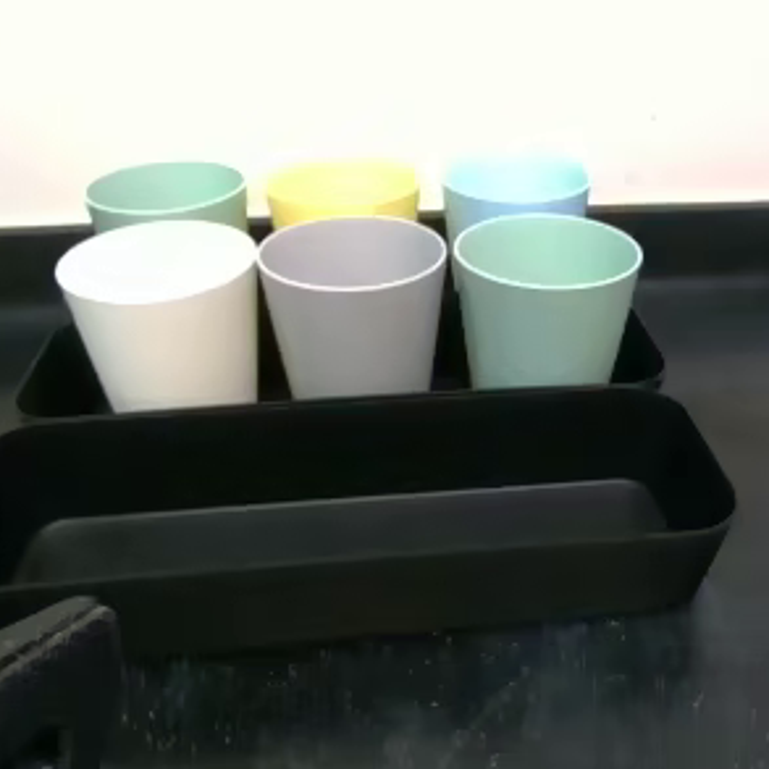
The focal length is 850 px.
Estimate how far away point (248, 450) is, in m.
0.320
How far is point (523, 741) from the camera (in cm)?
25.1
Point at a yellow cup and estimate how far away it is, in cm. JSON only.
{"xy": [321, 190], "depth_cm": 40.4}
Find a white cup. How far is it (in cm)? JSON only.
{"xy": [158, 276], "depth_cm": 32.8}
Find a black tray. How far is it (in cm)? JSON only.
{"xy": [316, 520], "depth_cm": 32.5}
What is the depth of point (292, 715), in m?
0.257
